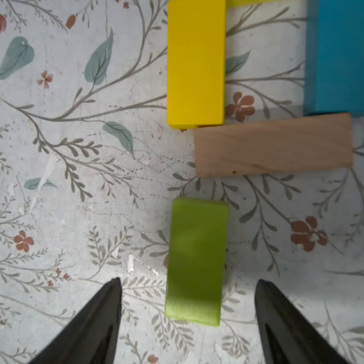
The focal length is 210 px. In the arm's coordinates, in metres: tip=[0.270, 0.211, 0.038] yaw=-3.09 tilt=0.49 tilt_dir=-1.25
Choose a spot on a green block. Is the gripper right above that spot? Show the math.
Green block: pixel (196, 262)
Spot straight below the gripper: (196, 277)
Error right in the image ≈ -0.001 m
Error up in the image ≈ 0.007 m
Image right, in the arm's axes = (cos(yaw), sin(yaw)) = (cos(-3.09), sin(-3.09)) = (-0.999, -0.052)
Image up, in the arm's axes = (-sin(yaw), cos(yaw)) = (0.052, -0.999)
Move = error right · image right + error up · image up = -0.001 · (-0.999, -0.052) + 0.007 · (0.052, -0.999) = (0.001, -0.007) m
New position = tip + move = (0.270, 0.211) + (0.001, -0.007) = (0.271, 0.204) m
Length of the move = √(0.001² + (-0.007)²) = 0.007 m
Lined up (within 0.02 m)? 0.007 < 0.02, so yes
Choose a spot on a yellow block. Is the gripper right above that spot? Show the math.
Yellow block: pixel (196, 61)
Spot straight below the gripper: (196, 277)
Error right in the image ≈ -0.001 m
Error up in the image ≈ 0.104 m
Image right, in the arm's axes = (cos(yaw), sin(yaw)) = (cos(-3.09), sin(-3.09)) = (-0.999, -0.052)
Image up, in the arm's axes = (-sin(yaw), cos(yaw)) = (0.052, -0.999)
Move = error right · image right + error up · image up = -0.001 · (-0.999, -0.052) + 0.104 · (0.052, -0.999) = (0.006, -0.104) m
New position = tip + move = (0.270, 0.211) + (0.006, -0.104) = (0.276, 0.107) m
Length of the move = √(0.006² + (-0.104)²) = 0.104 m
Lined up (within 0.02 m)? 0.104 ≥ 0.02, so no
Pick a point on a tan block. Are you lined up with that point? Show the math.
Tan block: pixel (274, 145)
Spot straight below the gripper: (196, 277)
Error right in the image ≈ 0.037 m
Error up in the image ≈ 0.064 m
Image right, in the arm's axes = (cos(yaw), sin(yaw)) = (cos(-3.09), sin(-3.09)) = (-0.999, -0.052)
Image up, in the arm's axes = (-sin(yaw), cos(yaw)) = (0.052, -0.999)
Move = error right · image right + error up · image up = 0.037 · (-0.999, -0.052) + 0.064 · (0.052, -0.999) = (-0.034, -0.066) m
New position = tip + move = (0.270, 0.211) + (-0.034, -0.066) = (0.236, 0.145) m
Length of the move = √((-0.034)² + (-0.066)²) = 0.074 m
Lined up (within 0.02 m)? 0.074 ≥ 0.02, so no
